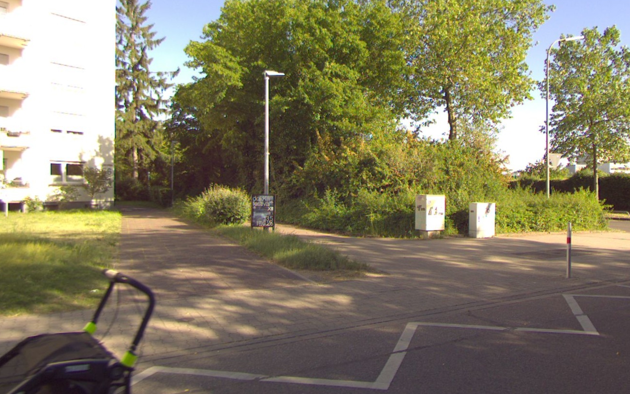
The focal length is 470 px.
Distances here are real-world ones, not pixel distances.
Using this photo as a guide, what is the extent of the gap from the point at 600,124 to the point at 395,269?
1035 inches

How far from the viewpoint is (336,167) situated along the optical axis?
64.4 feet

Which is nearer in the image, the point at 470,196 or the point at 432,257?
the point at 432,257

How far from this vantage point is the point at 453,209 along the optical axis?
1512cm

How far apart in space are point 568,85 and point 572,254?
903 inches

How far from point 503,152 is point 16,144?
81.0 feet

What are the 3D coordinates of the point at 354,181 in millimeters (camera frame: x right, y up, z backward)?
(1599, 594, -18975)

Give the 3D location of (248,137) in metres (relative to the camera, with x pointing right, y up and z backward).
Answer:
(-3.98, 3.45, -28.96)

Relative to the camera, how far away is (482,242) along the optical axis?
1204cm

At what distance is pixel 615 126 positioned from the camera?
29.4 meters

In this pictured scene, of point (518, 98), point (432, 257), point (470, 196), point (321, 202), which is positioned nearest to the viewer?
point (432, 257)

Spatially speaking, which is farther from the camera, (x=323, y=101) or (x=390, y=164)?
(x=323, y=101)

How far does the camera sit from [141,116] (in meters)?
47.0

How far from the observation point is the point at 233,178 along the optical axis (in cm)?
3770

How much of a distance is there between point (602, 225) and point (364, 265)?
13.9 meters

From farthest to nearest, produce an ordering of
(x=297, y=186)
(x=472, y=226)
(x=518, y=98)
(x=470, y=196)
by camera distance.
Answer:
(x=518, y=98) → (x=297, y=186) → (x=470, y=196) → (x=472, y=226)

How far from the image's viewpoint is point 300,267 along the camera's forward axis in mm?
8744

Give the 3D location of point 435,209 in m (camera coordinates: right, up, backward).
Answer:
(3.61, -0.37, -14.03)

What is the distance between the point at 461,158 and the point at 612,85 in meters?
12.5

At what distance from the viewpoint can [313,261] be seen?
901 centimetres

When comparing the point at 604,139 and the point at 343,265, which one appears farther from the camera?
the point at 604,139

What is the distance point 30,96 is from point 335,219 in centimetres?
2084

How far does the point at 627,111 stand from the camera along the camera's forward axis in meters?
27.4
